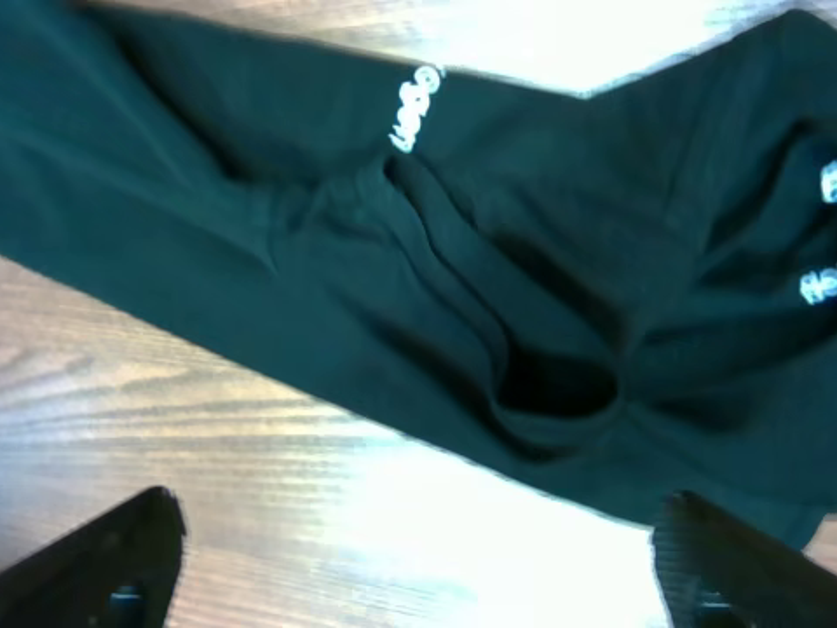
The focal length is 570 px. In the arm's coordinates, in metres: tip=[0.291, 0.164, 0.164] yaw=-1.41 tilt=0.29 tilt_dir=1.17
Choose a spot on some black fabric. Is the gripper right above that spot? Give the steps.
Black fabric: at (517, 286)
Where the gripper would land: (507, 297)
Gap right in the picture: about 0.004 m
Gap up in the picture: about 0.004 m
Picture right, in the arm's axes = (cos(yaw), sin(yaw)) = (cos(-1.41), sin(-1.41)) = (0.160, -0.987)
Picture up, in the arm's axes = (-sin(yaw), cos(yaw)) = (0.987, 0.160)
Move = gap right * picture right + gap up * picture up = 0.004 * (0.160, -0.987) + 0.004 * (0.987, 0.160) = (0.005, -0.003) m
Target = tip + move = (0.291, 0.164) + (0.005, -0.003) = (0.296, 0.161) m
Distance to move = sqrt(0.005^2 + (-0.003)^2) = 0.006 m
Lined up (within 0.02 m)? 0.006 < 0.02, so yes
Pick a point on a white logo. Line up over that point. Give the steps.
White logo: at (415, 89)
Where the gripper would land: (507, 297)
Gap right in the picture: about -0.043 m
Gap up in the picture: about 0.084 m
Picture right, in the arm's axes = (cos(yaw), sin(yaw)) = (cos(-1.41), sin(-1.41)) = (0.160, -0.987)
Picture up, in the arm's axes = (-sin(yaw), cos(yaw)) = (0.987, 0.160)
Move = gap right * picture right + gap up * picture up = -0.043 * (0.160, -0.987) + 0.084 * (0.987, 0.160) = (0.076, 0.056) m
Target = tip + move = (0.291, 0.164) + (0.076, 0.056) = (0.367, 0.220) m
Distance to move = sqrt(0.076^2 + 0.056^2) = 0.094 m
Lined up before the move (within 0.02 m)? 0.094 >= 0.02, so no
